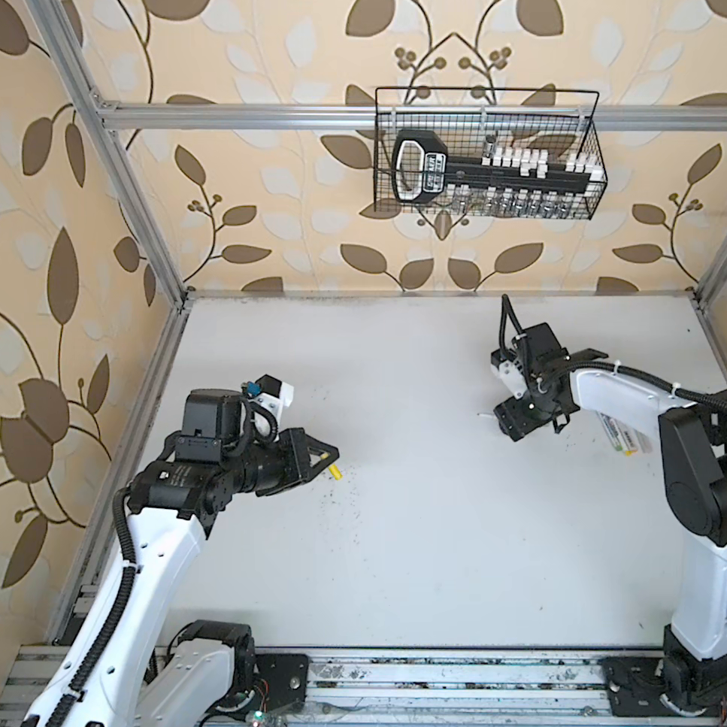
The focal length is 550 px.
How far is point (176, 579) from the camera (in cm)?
50.1
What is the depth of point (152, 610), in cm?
46.2
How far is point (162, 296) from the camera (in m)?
1.251
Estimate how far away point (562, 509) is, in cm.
90.5
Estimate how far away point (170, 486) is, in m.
0.536
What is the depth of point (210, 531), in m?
0.557
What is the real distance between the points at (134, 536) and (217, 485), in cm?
8.5
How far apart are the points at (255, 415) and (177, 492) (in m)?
0.178
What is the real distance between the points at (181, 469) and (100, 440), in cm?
55.8
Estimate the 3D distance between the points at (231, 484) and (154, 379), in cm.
66.8
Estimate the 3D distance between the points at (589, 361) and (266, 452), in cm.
43.0
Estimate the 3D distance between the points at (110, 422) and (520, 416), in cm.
72.6
